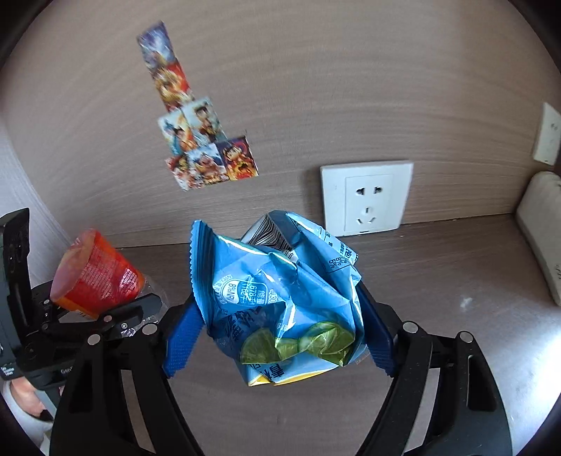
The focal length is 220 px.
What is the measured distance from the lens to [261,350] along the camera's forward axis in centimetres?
8.1

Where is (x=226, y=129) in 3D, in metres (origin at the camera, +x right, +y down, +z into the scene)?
(-0.043, -0.082, 0.158)

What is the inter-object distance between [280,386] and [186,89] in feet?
0.80

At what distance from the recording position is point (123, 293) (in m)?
0.12

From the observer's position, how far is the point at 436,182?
172 millimetres

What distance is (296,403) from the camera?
0.405ft

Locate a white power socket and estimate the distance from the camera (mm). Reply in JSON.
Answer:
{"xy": [366, 198], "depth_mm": 186}

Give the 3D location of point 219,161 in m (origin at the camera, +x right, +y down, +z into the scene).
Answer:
(-0.054, -0.062, 0.180)

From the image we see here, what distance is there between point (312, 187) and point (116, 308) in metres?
0.19

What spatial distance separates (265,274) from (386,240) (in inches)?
7.12

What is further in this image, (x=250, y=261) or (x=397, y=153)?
(x=397, y=153)

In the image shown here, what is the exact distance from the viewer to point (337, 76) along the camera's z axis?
0.12 m

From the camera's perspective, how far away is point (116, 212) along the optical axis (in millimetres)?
236

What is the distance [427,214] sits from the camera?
0.20m

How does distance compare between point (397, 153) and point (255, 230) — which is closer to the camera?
point (255, 230)

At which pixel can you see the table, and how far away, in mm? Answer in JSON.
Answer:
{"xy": [438, 281], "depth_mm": 163}

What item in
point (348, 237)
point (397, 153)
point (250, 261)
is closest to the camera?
point (250, 261)

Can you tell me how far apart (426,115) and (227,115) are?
164mm

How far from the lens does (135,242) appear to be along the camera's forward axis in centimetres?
28.2
